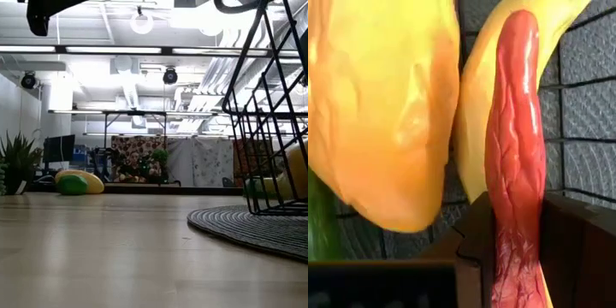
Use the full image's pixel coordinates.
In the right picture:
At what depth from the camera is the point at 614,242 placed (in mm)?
51

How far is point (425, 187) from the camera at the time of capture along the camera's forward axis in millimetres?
118

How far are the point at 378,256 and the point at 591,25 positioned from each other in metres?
0.18

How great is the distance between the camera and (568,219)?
2.81 inches

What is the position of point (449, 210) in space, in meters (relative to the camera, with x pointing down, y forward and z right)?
(0.033, 0.163, -0.007)

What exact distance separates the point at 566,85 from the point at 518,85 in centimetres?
7.9

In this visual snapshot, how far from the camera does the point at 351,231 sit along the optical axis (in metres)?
0.17

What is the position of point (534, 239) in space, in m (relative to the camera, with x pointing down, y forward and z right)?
(0.027, 0.086, 0.023)

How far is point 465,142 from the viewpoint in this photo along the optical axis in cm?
12.7

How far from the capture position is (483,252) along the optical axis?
0.195 feet

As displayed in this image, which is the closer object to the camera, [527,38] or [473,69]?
[527,38]

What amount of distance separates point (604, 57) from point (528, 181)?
0.331ft

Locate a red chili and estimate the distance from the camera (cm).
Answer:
[515, 154], 8.3 cm

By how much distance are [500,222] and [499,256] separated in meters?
0.01

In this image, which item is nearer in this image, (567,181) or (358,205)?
(358,205)

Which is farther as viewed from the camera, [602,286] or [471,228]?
[471,228]

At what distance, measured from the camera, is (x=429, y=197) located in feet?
0.40

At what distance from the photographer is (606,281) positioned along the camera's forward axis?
0.156 ft
